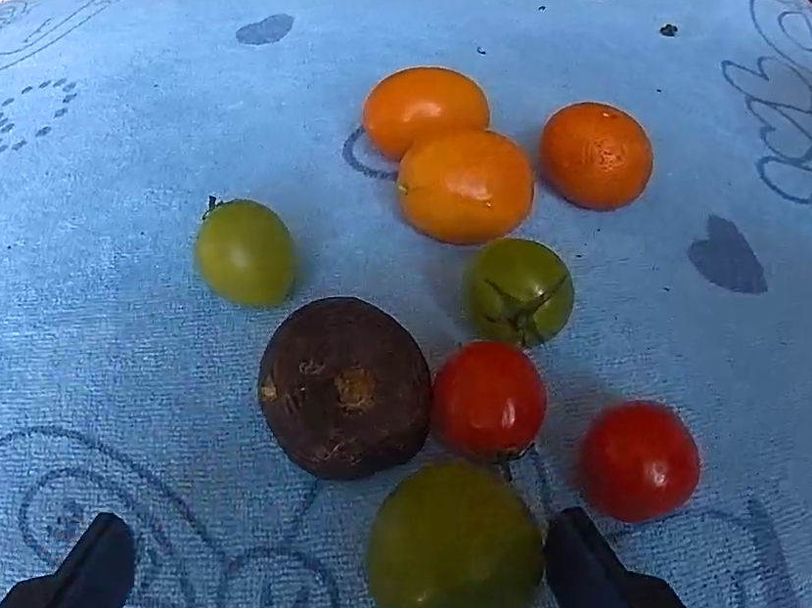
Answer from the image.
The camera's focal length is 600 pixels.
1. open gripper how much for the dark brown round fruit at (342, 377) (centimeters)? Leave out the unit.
3.8
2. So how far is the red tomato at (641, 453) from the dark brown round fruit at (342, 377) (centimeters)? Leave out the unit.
6.8
